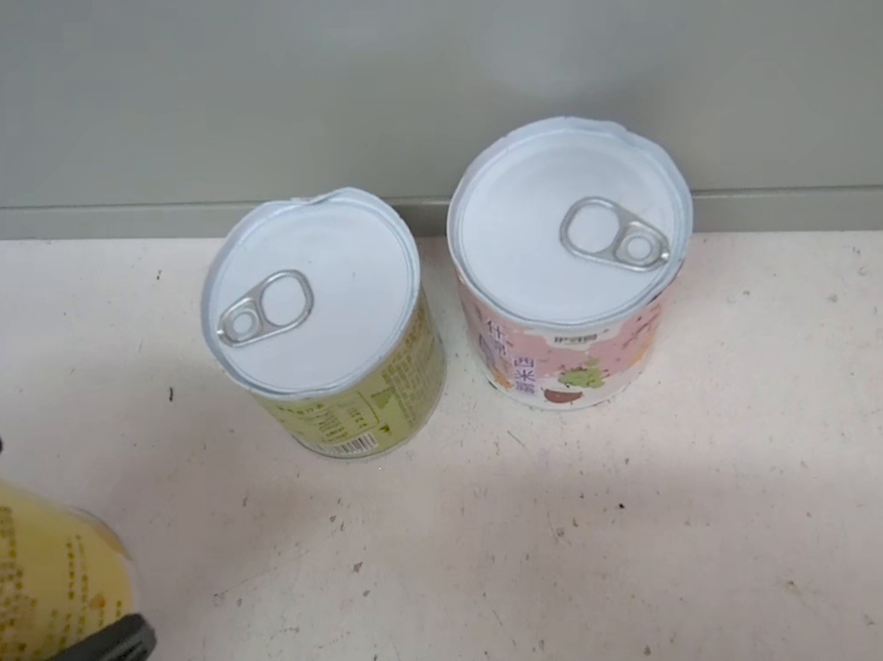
Is the width of the green can at (321, 297) above 9.7 cm? -> No
How far does the camera sit from the green can at (321, 297)? (in centimetres) Just the number. -> 19.6
Could you work out the distance between the green can at (321, 297) and the pink can at (571, 233)? (in centimetres) Just the number. -> 8.2
how far away is the pink can at (571, 233) from the camera in this shot
(in centimetres) Just the number. -> 18.8
